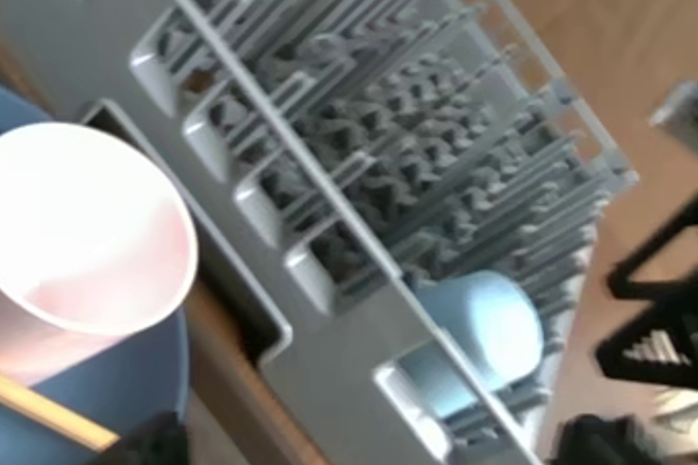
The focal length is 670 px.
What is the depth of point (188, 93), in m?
0.316
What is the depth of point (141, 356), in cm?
25.8
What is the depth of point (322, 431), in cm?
34.3
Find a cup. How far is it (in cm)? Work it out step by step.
Location: (64, 260)
Edge pixels: (9, 373), (120, 141)
Apparent span = √((120 - 9)² + (373 - 141)²) = 257 px
True span ≈ 8.5 cm
Depth = focal length · true span / apparent span = 670 · 8.5 / 257 = 22.2 cm
